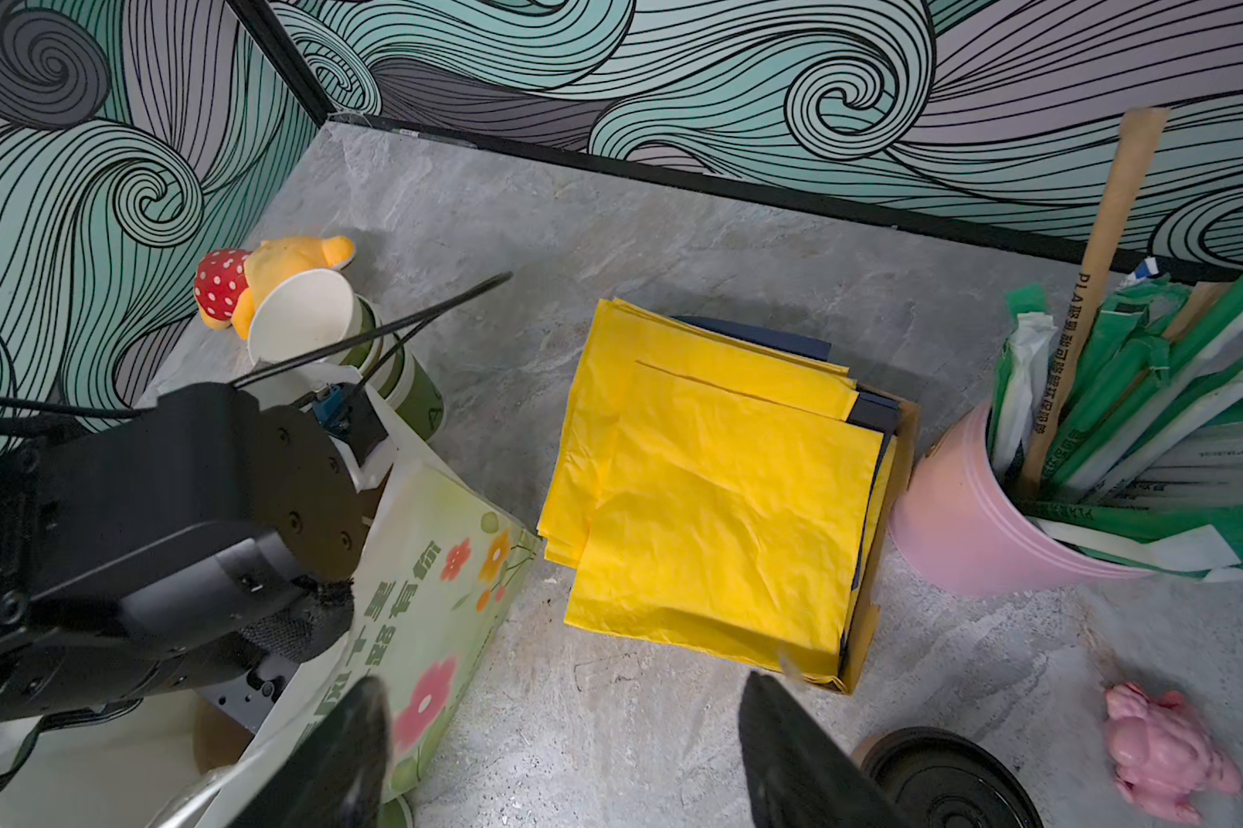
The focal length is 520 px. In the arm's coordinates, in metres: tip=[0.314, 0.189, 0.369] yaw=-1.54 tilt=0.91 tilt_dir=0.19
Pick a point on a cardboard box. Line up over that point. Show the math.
Cardboard box: pixel (874, 618)
Spot straight below the gripper: (650, 669)
Offset right in the image ≈ 0.156 m
Offset up in the image ≈ 0.030 m
Image right, in the arm's axes = (cos(yaw), sin(yaw)) = (cos(-1.54), sin(-1.54)) = (0.031, -1.000)
Image up, in the arm's axes = (-sin(yaw), cos(yaw)) = (1.000, 0.031)
Move = offset right × image right + offset up × image up = 0.156 × (0.031, -1.000) + 0.030 × (1.000, 0.031) = (0.035, -0.155) m
Target = tip + move = (0.314, 0.189) + (0.035, -0.155) = (0.349, 0.034) m
Distance to move = √(0.035² + (-0.155)²) = 0.159 m
Lined up before the move (within 0.02 m)? 0.159 ≥ 0.02, so no
